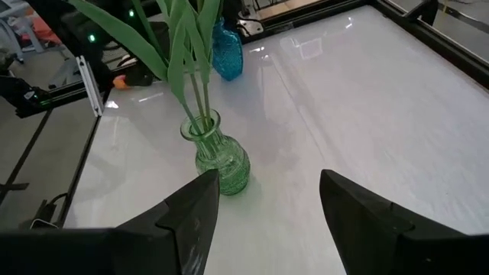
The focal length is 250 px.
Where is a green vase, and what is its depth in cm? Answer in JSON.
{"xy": [221, 155], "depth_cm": 32.3}
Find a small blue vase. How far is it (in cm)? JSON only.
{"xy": [226, 41], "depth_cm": 50.6}
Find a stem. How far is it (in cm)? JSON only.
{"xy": [204, 123], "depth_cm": 29.5}
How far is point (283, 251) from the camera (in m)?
0.306
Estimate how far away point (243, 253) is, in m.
0.317
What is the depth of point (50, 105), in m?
0.709
